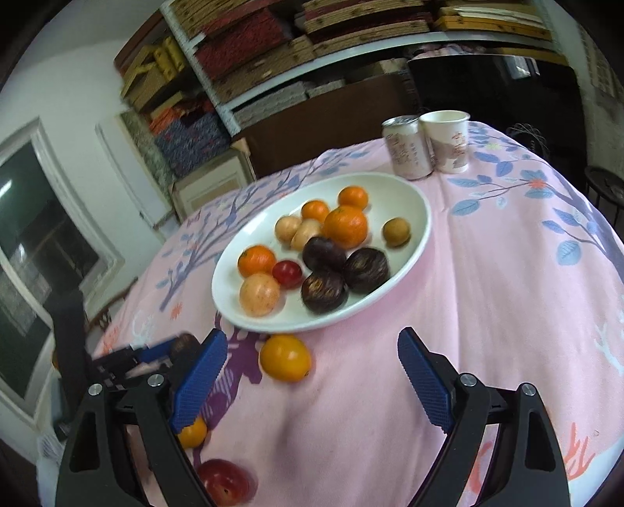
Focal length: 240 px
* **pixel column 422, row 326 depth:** 6.5 in.
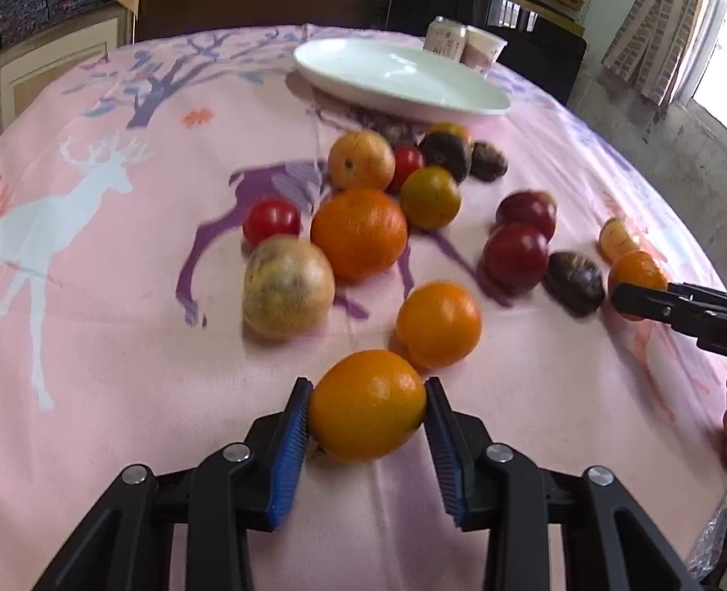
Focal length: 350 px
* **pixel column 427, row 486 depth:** 4.7 in.
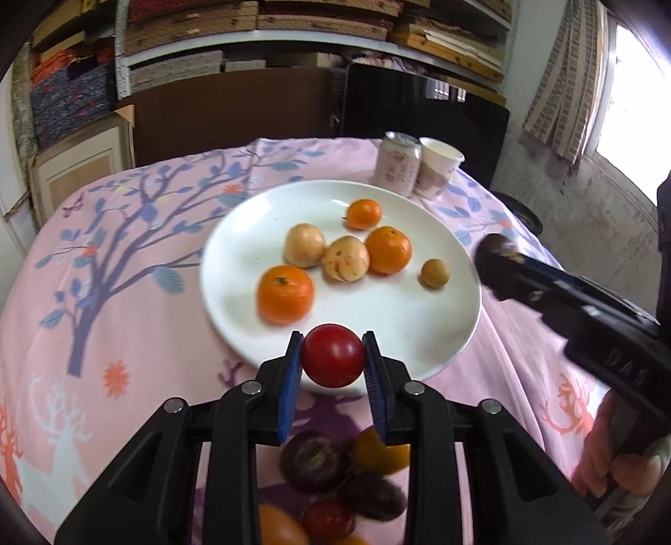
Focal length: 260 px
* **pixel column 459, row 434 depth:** 2.4 in.
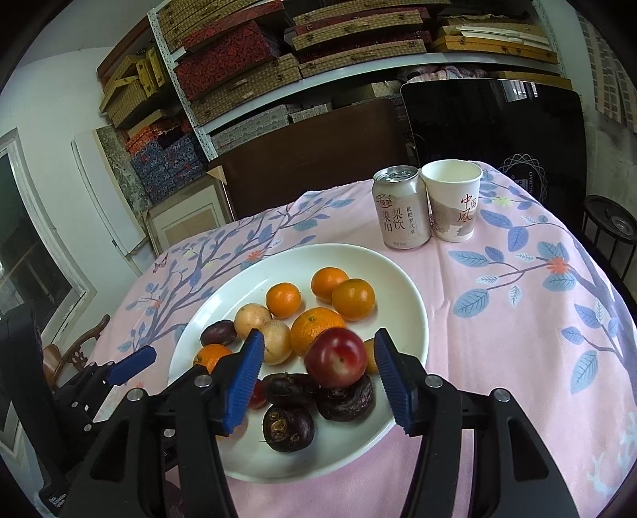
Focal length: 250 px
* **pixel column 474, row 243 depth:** 9.8 in.
